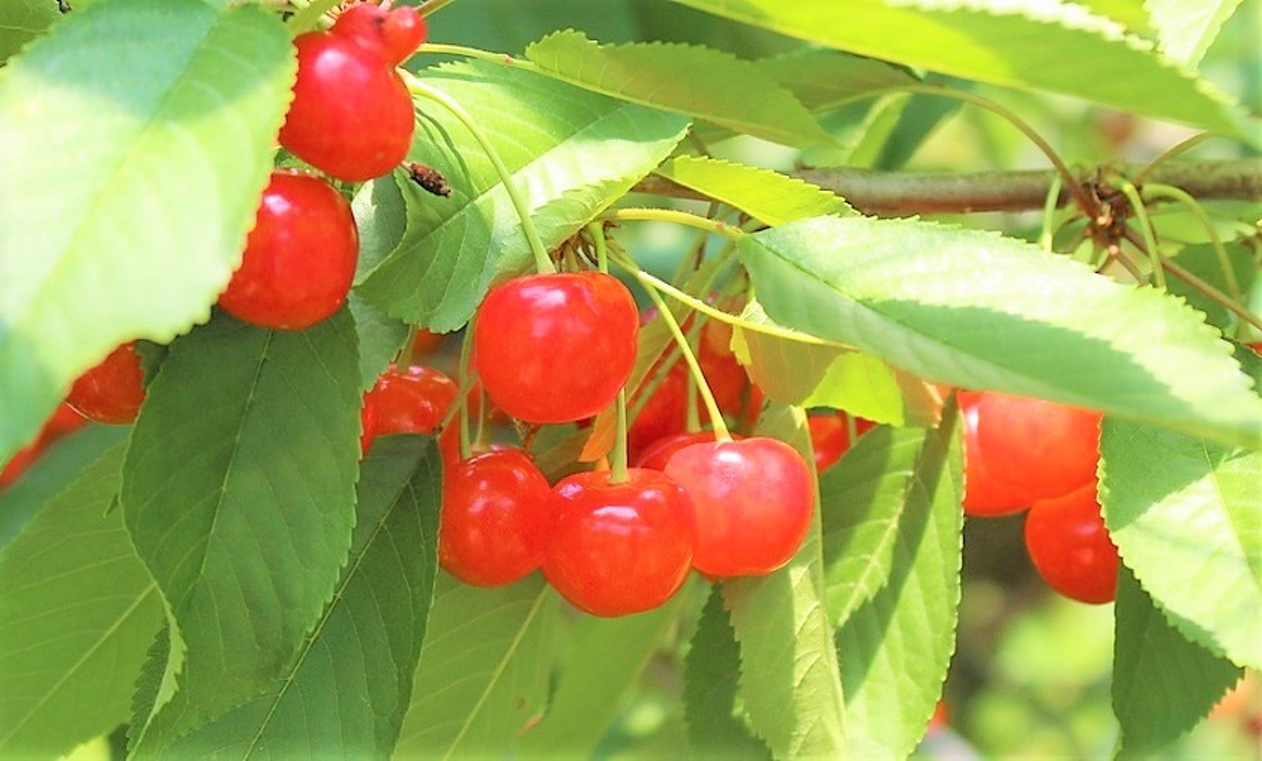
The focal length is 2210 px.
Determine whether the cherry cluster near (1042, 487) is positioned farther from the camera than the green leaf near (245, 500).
Yes
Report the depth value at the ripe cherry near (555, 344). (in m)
Depth: 0.285 m.
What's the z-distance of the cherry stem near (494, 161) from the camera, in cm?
I'd estimate 29.9 cm.
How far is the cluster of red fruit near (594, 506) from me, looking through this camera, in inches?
I'd say 12.0 in.
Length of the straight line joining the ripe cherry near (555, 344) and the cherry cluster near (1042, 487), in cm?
roughly 9.3 cm
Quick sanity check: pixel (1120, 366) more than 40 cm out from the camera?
No
